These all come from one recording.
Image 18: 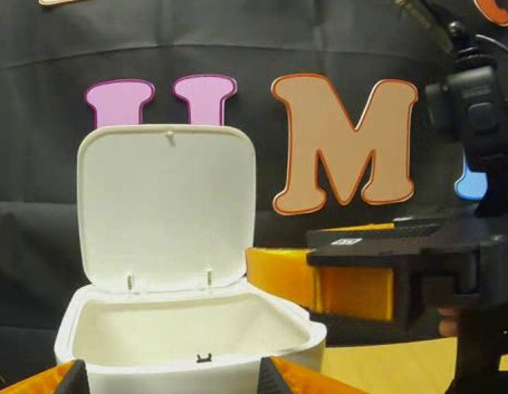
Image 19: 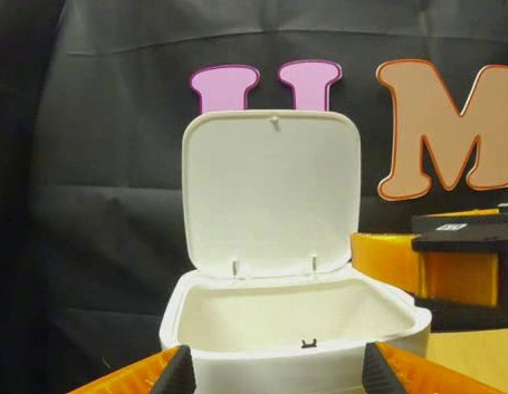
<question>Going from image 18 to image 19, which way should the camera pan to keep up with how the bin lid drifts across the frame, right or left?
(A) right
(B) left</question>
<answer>(A)</answer>
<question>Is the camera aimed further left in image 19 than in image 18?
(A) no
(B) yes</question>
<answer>(B)</answer>
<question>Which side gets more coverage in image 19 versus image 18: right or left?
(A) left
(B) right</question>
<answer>(A)</answer>
